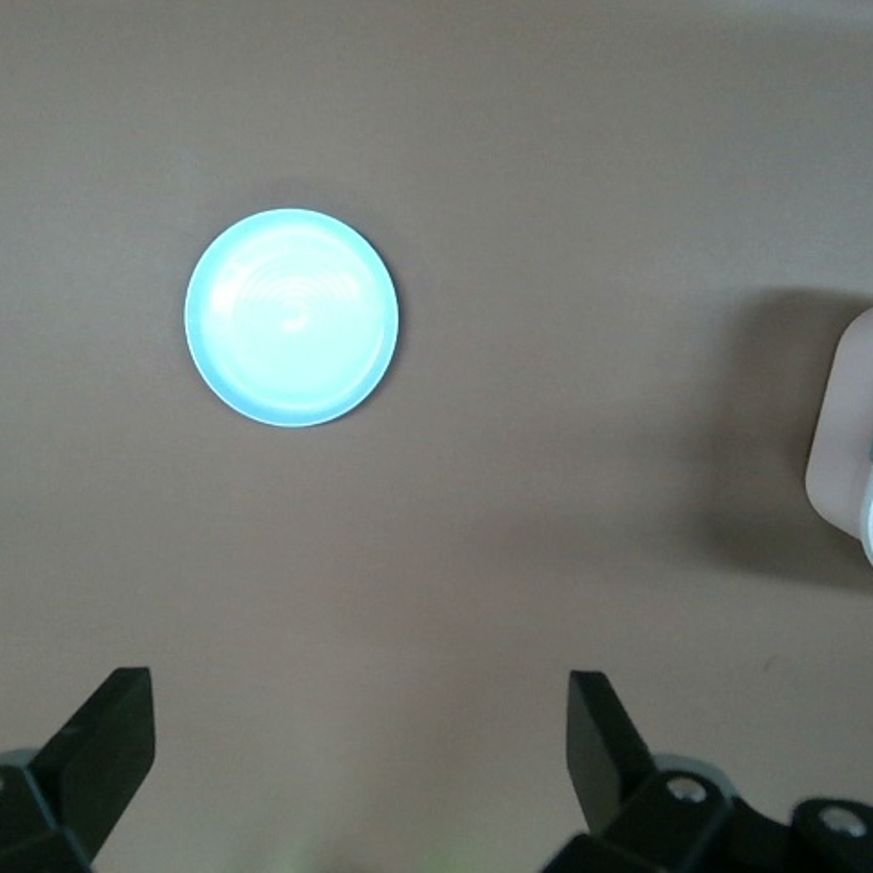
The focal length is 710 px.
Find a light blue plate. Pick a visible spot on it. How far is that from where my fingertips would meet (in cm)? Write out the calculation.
Where the fingertips would meet: pixel (360, 710), depth: about 16.4 cm
Light blue plate: pixel (291, 310), depth: about 61.4 cm
Forward = object depth - fingertip depth = 61.4 - 16.4 = 45.0 cm
Right of the fingertips: about -8.7 cm
Down from the fingertips: about -17.9 cm
Total distance = sqrt(forward^2 + right^2 + down^2) = sqrt(45.0^2 + (-8.7)^2 + (-17.9)^2) = 49.2 cm
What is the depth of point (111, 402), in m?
0.642
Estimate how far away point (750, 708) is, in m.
0.656
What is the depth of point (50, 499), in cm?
65.8
